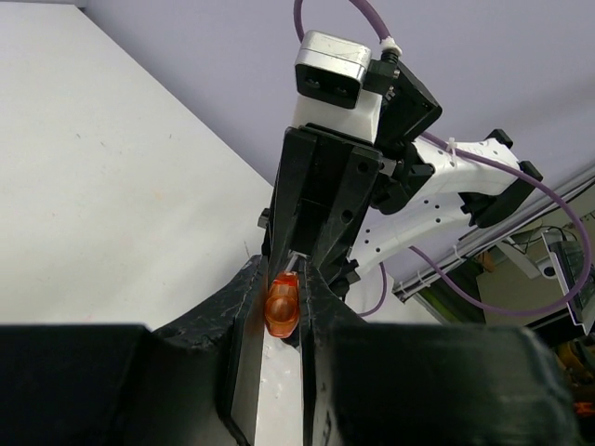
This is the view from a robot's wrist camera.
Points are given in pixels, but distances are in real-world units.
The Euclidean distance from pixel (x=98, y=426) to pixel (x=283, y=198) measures 21.7 centimeters.
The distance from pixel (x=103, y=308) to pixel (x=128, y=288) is 4.3 centimeters.
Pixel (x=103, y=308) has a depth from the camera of 44.5 centimeters.
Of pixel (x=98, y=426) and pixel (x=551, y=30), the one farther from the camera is pixel (x=551, y=30).
